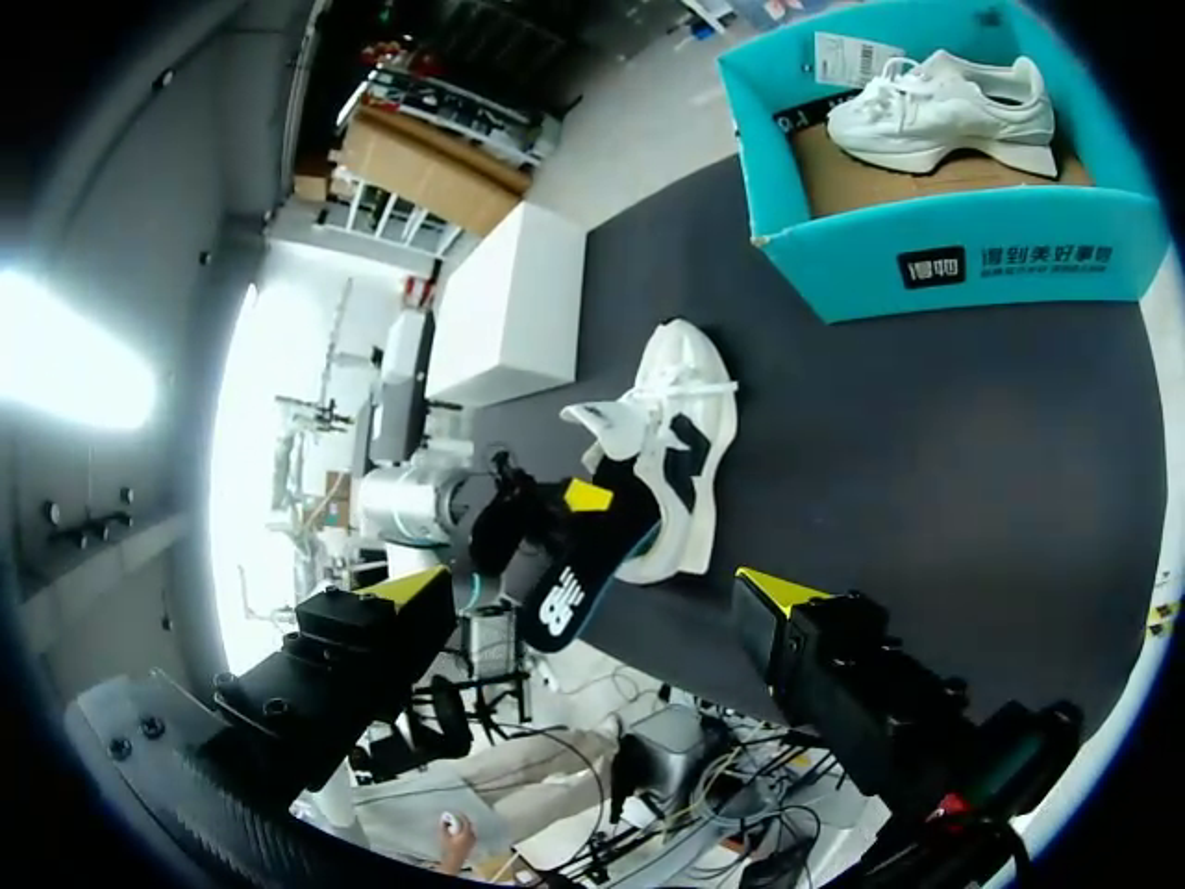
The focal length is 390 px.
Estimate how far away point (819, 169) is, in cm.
31.9
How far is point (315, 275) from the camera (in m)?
3.544
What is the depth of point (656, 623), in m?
0.439
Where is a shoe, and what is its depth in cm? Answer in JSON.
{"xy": [673, 425], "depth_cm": 37.7}
